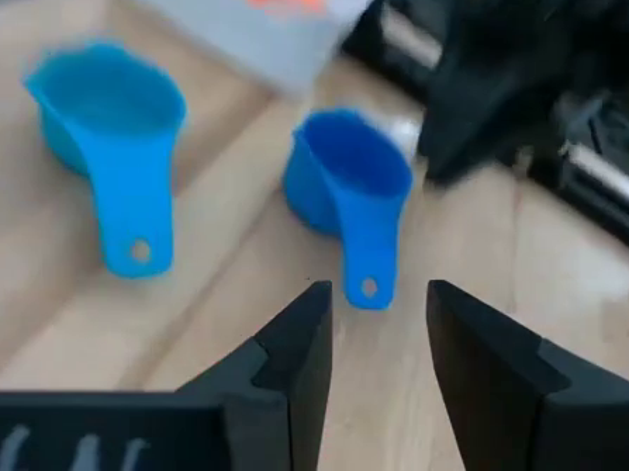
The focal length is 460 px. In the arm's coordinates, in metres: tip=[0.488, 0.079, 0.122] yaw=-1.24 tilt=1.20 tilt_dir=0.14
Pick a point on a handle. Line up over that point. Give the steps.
Handle: at (130, 168)
Going straight down, the gripper lands at: (235, 457)
Gap right in the picture ≈ -0.079 m
Gap up in the picture ≈ 0.102 m
Picture right, in the arm's axes = (cos(yaw), sin(yaw)) = (cos(-1.24), sin(-1.24)) = (0.325, -0.946)
Picture up, in the arm's axes = (-sin(yaw), cos(yaw)) = (0.946, 0.325)
Move = gap right * picture right + gap up * picture up = -0.079 * (0.325, -0.946) + 0.102 * (0.946, 0.325) = (0.071, 0.108) m
Target = tip + move = (0.488, 0.079) + (0.071, 0.108) = (0.559, 0.187) m
Length of the move = sqrt(0.071^2 + 0.108^2) = 0.129 m
Lined up to begin with (within 0.02 m)? 0.129 >= 0.02, so no
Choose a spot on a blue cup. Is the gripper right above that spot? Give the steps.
Blue cup: at (367, 180)
Going straight down, the gripper lands at: (235, 457)
Gap right in the picture ≈ 0.055 m
Gap up in the picture ≈ 0.172 m
Picture right, in the arm's axes = (cos(yaw), sin(yaw)) = (cos(-1.24), sin(-1.24)) = (0.325, -0.946)
Picture up, in the arm's axes = (-sin(yaw), cos(yaw)) = (0.946, 0.325)
Move = gap right * picture right + gap up * picture up = 0.055 * (0.325, -0.946) + 0.172 * (0.946, 0.325) = (0.181, 0.004) m
Target = tip + move = (0.488, 0.079) + (0.181, 0.004) = (0.669, 0.083) m
Length of the move = sqrt(0.181^2 + 0.004^2) = 0.181 m
Lined up (within 0.02 m)? 0.181 >= 0.02, so no
